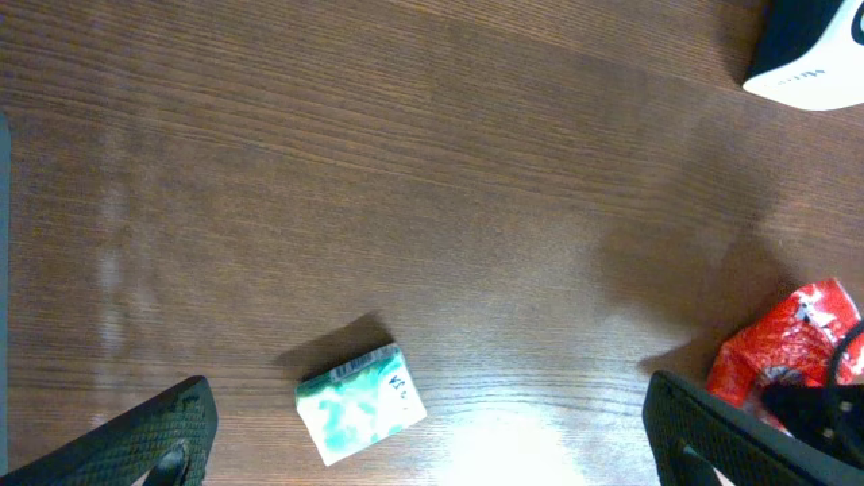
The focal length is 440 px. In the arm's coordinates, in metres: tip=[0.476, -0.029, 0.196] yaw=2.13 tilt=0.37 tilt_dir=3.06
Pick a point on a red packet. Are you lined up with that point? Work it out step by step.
Red packet: at (780, 350)
Going straight down, the gripper lands at: (362, 244)
Gap right in the image ~ 0.331 m
Gap up in the image ~ -0.090 m
Image right, in the arm's axes = (cos(yaw), sin(yaw)) = (cos(2.13), sin(2.13)) = (-0.531, 0.848)
Image up, in the arm's axes = (-sin(yaw), cos(yaw)) = (-0.848, -0.531)
Move = gap right * image right + gap up * image up = 0.331 * (-0.531, 0.848) + (-0.090) * (-0.848, -0.531) = (-0.099, 0.328) m
Target = tip + move = (0.476, -0.029) + (-0.099, 0.328) = (0.377, 0.299) m
Distance to move = sqrt((-0.099)**2 + 0.328**2) = 0.343 m
Lined up (within 0.02 m)? 0.343 >= 0.02, so no
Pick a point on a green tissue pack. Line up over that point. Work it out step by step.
Green tissue pack: at (358, 400)
Going straight down, the gripper lands at: (362, 244)
Gap right in the image ~ -0.006 m
Gap up in the image ~ -0.098 m
Image right, in the arm's axes = (cos(yaw), sin(yaw)) = (cos(2.13), sin(2.13)) = (-0.531, 0.848)
Image up, in the arm's axes = (-sin(yaw), cos(yaw)) = (-0.848, -0.531)
Move = gap right * image right + gap up * image up = -0.006 * (-0.531, 0.848) + (-0.098) * (-0.848, -0.531) = (0.086, 0.047) m
Target = tip + move = (0.476, -0.029) + (0.086, 0.047) = (0.562, 0.018) m
Distance to move = sqrt(0.086**2 + 0.047**2) = 0.098 m
Lined up already (within 0.02 m)? 0.098 >= 0.02, so no
